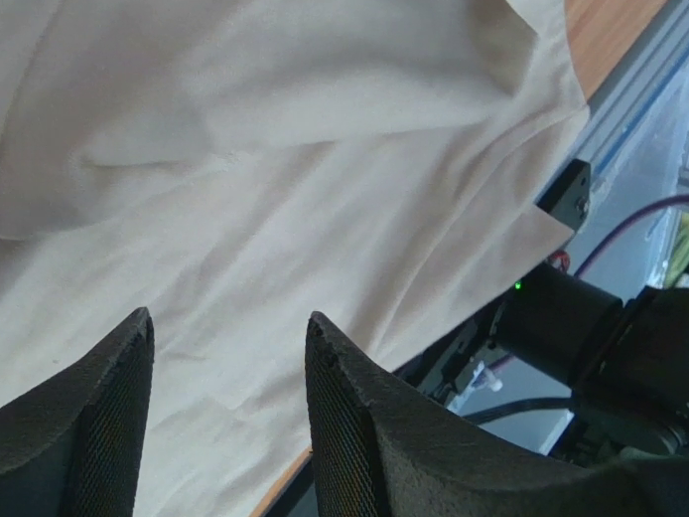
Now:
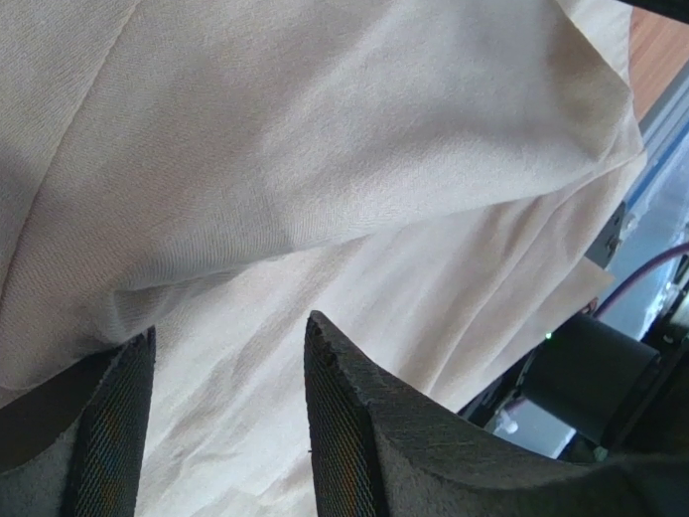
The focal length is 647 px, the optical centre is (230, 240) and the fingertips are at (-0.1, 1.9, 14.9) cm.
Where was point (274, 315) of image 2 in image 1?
[231, 229]
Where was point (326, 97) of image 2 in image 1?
[249, 23]
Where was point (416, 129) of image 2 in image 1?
[332, 55]
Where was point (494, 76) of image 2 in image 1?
[412, 20]
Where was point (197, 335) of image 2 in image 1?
[159, 234]
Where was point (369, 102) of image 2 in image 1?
[289, 31]
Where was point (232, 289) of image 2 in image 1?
[188, 194]
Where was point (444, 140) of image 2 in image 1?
[357, 65]
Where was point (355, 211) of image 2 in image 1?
[279, 115]
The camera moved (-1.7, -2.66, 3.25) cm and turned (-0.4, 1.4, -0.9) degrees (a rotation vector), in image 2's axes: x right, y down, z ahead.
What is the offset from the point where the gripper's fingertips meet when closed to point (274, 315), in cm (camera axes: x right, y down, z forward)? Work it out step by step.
Same point in image 1: (231, 229)
Lens distortion: small
Corrected for the turn = (231, 229) rotated by (0.4, -1.4, 0.9) degrees = (215, 224)
Disparity in y = 224 - 315 = -91 px
Pixels from centre = 224 - 240 = -16 px
Depth = (focal length * move down - pixels from centre * move ahead) / disparity = (647 * (-2.66) - (-16) * 3.25) / (-91) = (-1721.02 - (-52)) / (-91) = -1669.02 / (-91) = 18.3 cm
Right of the camera = (x - centre x) * depth / focal length = (274 - 230) * 18.3 / 647 = 1.2 cm
Down from the camera = (y - centre y) * depth / focal length = (315 - 240) * 18.3 / 647 = 2.1 cm
Offset = (right, down, depth) - fingertips = (1.2, 2.1, 18.3) - (-0.1, 1.9, 14.9) = (1.3, 0.2, 3.4) cm
Would closing now pinch that exact spot? no
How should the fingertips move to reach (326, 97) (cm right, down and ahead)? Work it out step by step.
Same point in image 1: (249, 23)
Lens distortion: small
Corrected for the turn = (249, 23) rotated by (0.4, -1.4, 0.9) degrees = (237, 18)
Disparity in x = 237 - 326 = -89 px
Pixels from centre = 237 - 230 = 7 px
Depth = (focal length * move right - pixels from centre * move ahead) / disparity = (647 * (-1.7) - 7 * 3.25) / (-89) = (-1099.9 - 22.75) / (-89) = -1122.65 / (-89) = 12.6 cm
Right of the camera = (x - centre x) * depth / focal length = (326 - 230) * 12.6 / 647 = 1.9 cm
Down from the camera = (y - centre y) * depth / focal length = (97 - 240) * 12.6 / 647 = -2.8 cm
Offset = (right, down, depth) - fingertips = (1.9, -2.8, 12.6) - (-0.1, 1.9, 14.9) = (2.0, -4.7, -2.3) cm
Would closing now pinch that exact spot? no
